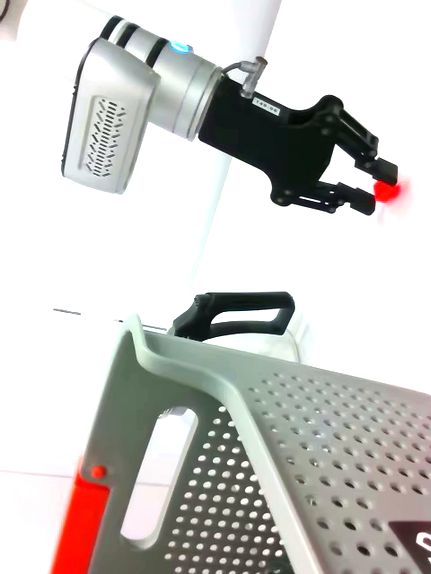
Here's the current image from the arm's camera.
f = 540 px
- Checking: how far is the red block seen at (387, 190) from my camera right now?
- 426 mm
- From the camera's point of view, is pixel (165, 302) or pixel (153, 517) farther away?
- pixel (165, 302)
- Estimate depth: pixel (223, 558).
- 386 mm
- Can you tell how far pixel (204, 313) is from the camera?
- 472 mm
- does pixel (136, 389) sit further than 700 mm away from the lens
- no
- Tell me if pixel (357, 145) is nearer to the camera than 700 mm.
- yes
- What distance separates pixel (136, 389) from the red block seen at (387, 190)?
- 247 mm
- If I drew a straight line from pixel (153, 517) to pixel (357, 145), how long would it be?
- 376 mm
